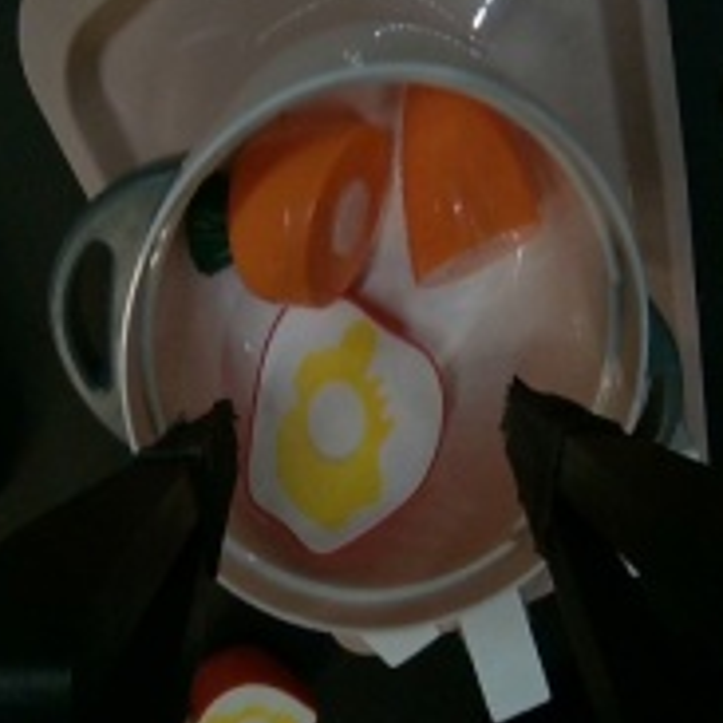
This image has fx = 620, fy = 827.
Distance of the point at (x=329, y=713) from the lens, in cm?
28.5cm or so.

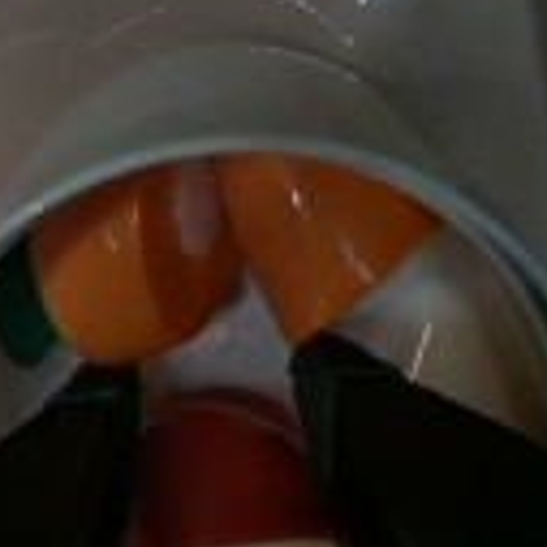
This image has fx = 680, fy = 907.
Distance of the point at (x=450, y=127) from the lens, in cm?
15.4cm or so.

